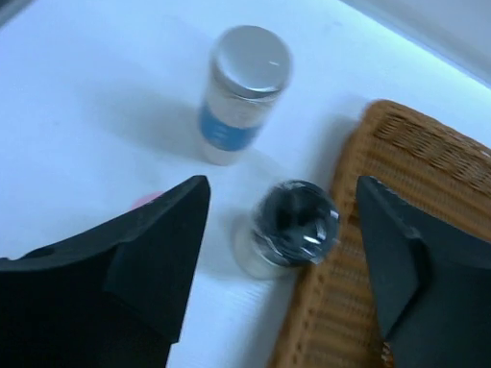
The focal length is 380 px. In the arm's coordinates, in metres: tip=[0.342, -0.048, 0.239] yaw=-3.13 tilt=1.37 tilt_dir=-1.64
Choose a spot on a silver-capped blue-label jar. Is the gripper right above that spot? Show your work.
Silver-capped blue-label jar: pixel (245, 94)
Where the gripper would land: (200, 270)
Gap right in the picture ≈ 0.000 m
Gap up in the picture ≈ 0.097 m
Picture right, in the arm's axes = (cos(yaw), sin(yaw)) = (cos(-3.13), sin(-3.13)) = (-1.000, -0.012)
Picture up, in the arm's axes = (-sin(yaw), cos(yaw)) = (0.012, -1.000)
Move = gap right * picture right + gap up * picture up = 0.000 * (-1.000, -0.012) + 0.097 * (0.012, -1.000) = (0.001, -0.097) m
Target = tip + move = (0.342, -0.048) + (0.001, -0.097) = (0.343, -0.145) m
Length of the move = sqrt(0.001^2 + (-0.097)^2) = 0.097 m
Lined up (within 0.02 m)? 0.097 >= 0.02, so no
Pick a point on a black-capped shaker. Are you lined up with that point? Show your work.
Black-capped shaker: pixel (287, 229)
Where the gripper would land: (200, 270)
Gap right in the picture ≈ 0.044 m
Gap up in the picture ≈ 0.014 m
Picture right, in the arm's axes = (cos(yaw), sin(yaw)) = (cos(-3.13), sin(-3.13)) = (-1.000, -0.012)
Picture up, in the arm's axes = (-sin(yaw), cos(yaw)) = (0.012, -1.000)
Move = gap right * picture right + gap up * picture up = 0.044 * (-1.000, -0.012) + 0.014 * (0.012, -1.000) = (-0.044, -0.015) m
Target = tip + move = (0.342, -0.048) + (-0.044, -0.015) = (0.298, -0.063) m
Length of the move = sqrt((-0.044)^2 + (-0.015)^2) = 0.046 m
Lined up (within 0.02 m)? 0.046 >= 0.02, so no
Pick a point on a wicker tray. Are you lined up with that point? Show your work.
Wicker tray: pixel (454, 214)
Where the gripper would land: (200, 270)
Gap right in the picture ≈ 0.288 m
Gap up in the picture ≈ 0.075 m
Picture right, in the arm's axes = (cos(yaw), sin(yaw)) = (cos(-3.13), sin(-3.13)) = (-1.000, -0.012)
Picture up, in the arm's axes = (-sin(yaw), cos(yaw)) = (0.012, -1.000)
Move = gap right * picture right + gap up * picture up = 0.288 * (-1.000, -0.012) + 0.075 * (0.012, -1.000) = (-0.287, -0.078) m
Target = tip + move = (0.342, -0.048) + (-0.287, -0.078) = (0.055, -0.126) m
Length of the move = sqrt((-0.287)^2 + (-0.078)^2) = 0.297 m
Lined up (within 0.02 m)? 0.297 >= 0.02, so no
